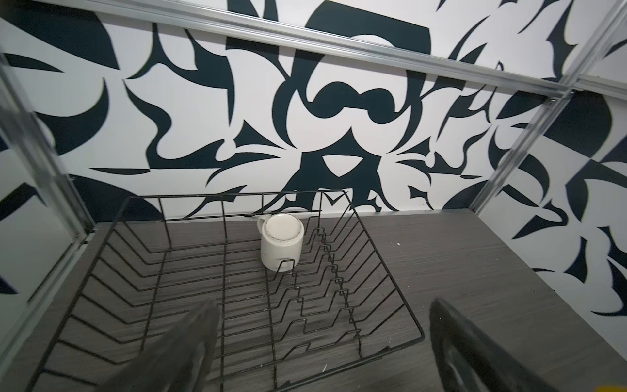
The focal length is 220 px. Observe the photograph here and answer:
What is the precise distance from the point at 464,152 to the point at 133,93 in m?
0.87

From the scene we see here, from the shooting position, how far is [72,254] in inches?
17.12

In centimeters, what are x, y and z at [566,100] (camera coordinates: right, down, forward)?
(73.1, -24.3, 64.2)

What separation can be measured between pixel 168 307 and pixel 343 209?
48.6 centimetres

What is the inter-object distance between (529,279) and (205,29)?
0.96 metres

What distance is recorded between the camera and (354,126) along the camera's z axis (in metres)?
0.56

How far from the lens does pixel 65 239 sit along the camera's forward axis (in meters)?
0.46

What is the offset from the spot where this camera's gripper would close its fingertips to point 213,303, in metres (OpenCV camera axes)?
(-0.046, -0.005, -0.002)

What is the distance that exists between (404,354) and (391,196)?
433 millimetres

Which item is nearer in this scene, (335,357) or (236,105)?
(335,357)

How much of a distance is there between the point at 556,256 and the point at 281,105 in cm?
88.6

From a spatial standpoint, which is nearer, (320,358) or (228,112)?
(320,358)

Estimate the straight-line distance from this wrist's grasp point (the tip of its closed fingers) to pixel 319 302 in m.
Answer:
0.39

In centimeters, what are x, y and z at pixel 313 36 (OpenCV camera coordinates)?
(-1.1, -25.9, 39.6)

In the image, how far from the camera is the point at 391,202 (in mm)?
752

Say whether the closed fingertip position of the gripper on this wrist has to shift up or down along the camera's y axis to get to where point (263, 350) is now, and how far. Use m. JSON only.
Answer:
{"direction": "down", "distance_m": 0.199}

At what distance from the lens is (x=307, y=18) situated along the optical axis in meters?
0.40

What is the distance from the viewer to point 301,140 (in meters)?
0.54

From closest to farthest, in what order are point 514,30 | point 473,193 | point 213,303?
point 213,303, point 514,30, point 473,193

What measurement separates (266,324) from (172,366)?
37.1cm

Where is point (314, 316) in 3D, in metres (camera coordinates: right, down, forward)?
(-0.010, 0.230, 0.421)

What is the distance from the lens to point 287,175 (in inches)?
23.03

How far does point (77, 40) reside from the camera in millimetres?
340

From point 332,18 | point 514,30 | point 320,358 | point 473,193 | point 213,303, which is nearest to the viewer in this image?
point 213,303

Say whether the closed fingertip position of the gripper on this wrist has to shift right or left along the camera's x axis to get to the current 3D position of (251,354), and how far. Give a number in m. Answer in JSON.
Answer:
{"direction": "left", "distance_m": 0.110}

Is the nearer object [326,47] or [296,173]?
[326,47]

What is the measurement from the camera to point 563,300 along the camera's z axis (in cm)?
58.7
